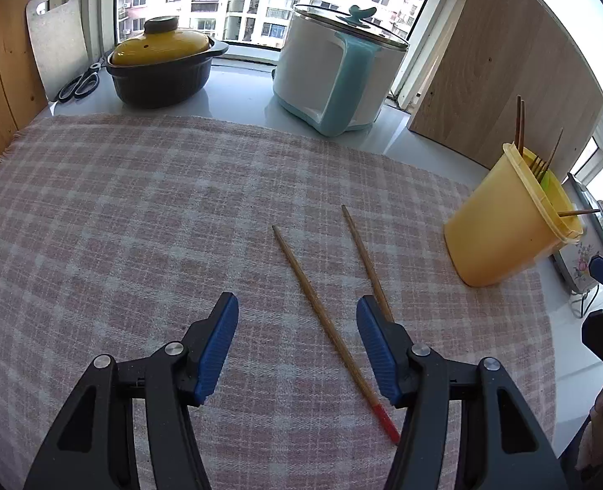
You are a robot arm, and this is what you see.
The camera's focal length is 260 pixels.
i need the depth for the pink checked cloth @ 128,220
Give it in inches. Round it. Its depth is about 8 inches.
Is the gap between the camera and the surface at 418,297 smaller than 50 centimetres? Yes.
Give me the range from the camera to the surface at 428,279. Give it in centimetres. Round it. 24 centimetres from the camera.
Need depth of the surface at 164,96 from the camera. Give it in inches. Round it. Estimated at 10 inches.
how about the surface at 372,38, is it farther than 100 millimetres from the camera Yes.
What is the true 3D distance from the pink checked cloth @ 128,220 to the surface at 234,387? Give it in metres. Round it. The distance is about 0.17 metres.
